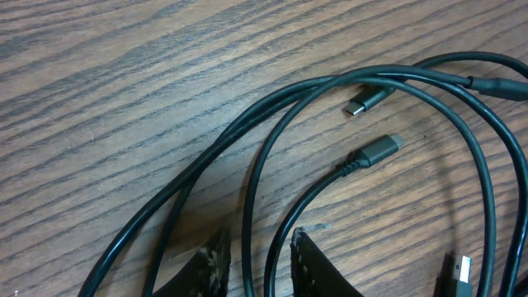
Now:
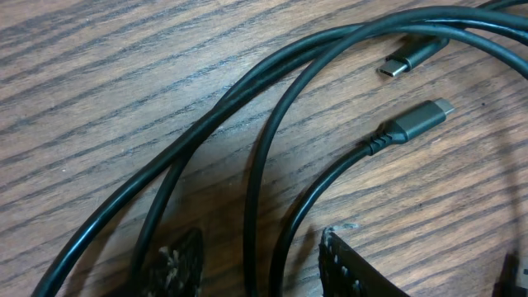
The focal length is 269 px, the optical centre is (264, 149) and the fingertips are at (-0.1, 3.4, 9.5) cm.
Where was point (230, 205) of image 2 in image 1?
[228, 216]
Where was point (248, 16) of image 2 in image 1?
[243, 69]
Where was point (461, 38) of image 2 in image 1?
[402, 88]
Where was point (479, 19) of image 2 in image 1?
[416, 74]
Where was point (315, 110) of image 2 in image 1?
[294, 142]
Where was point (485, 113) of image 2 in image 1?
[426, 143]
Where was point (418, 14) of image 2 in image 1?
[370, 70]
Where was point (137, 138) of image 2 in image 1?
[156, 163]
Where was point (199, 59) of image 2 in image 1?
[205, 102]
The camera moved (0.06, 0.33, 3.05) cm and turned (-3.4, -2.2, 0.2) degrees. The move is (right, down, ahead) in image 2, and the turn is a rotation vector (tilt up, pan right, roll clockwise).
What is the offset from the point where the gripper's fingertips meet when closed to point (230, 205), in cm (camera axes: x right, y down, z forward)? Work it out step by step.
In image 1: (228, 216)
Lens distortion: small
With the camera's turn undone = (228, 216) rotated by (3.4, 2.2, -0.2) degrees = (239, 199)
Shift in x = 239 − 230 = 9 px, too small to triangulate
Depth ≈ 10.0 cm
Right of the camera = (x − centre x) × depth ÷ focal length = (230 − 264) × 10.0 ÷ 269 = -1.3 cm
Down from the camera = (y − centre y) × depth ÷ focal length = (205 − 149) × 10.0 ÷ 269 = 2.1 cm
Offset = (right, down, depth) − fingertips = (-1.3, 2.1, 10.0) − (-0.1, 3.4, 9.5) = (-1.2, -1.3, 0.5) cm
If I closed now, would that point be between the fingertips? maybe
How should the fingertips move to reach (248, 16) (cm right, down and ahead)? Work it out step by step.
In image 1: (243, 69)
Lens distortion: small
With the camera's turn undone = (243, 69) rotated by (3.4, 2.2, -0.2) degrees = (253, 52)
Shift in y = 52 − 16 = 36 px
Pixels from centre = 52 − 149 = -97 px
Depth = (focal length × move down − pixels from centre × move ahead) ÷ shift = (269 × 0.33 − (-97) × 3.05) ÷ 36 = (88.77 − (-295.85)) ÷ 36 = 384.62 ÷ 36 = 10.7 cm
Right of the camera = (x − centre x) × depth ÷ focal length = (248 − 264) × 10.7 ÷ 269 = -0.6 cm
Down from the camera = (y − centre y) × depth ÷ focal length = (16 − 149) × 10.7 ÷ 269 = -5.3 cm
Offset = (right, down, depth) − fingertips = (-0.6, -5.3, 10.7) − (-0.1, 3.4, 9.5) = (-0.5, -8.7, 1.2) cm
If I closed now, would that point be between the fingertips? no
